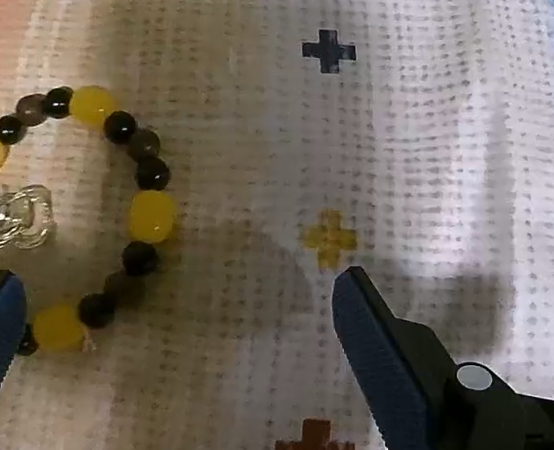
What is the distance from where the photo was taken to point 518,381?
0.125 m

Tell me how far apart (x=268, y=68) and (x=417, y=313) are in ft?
0.272

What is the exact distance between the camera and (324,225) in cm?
13.6

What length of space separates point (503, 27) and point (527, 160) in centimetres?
4.7

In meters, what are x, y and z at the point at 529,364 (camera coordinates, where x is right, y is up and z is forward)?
(0.072, -0.041, 0.126)

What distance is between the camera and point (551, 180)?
0.138 m

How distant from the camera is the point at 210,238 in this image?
13.5 centimetres

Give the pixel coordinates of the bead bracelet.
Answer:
[58, 220]

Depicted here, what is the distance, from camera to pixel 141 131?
5.41 inches

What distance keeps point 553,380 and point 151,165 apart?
13.2cm

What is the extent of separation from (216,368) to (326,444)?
3.6 centimetres

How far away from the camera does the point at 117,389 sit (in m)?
0.124

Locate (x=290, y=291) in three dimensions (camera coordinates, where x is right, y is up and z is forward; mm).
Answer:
(4, -18, 132)

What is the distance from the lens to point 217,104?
5.65 inches

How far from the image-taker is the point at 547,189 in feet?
0.450
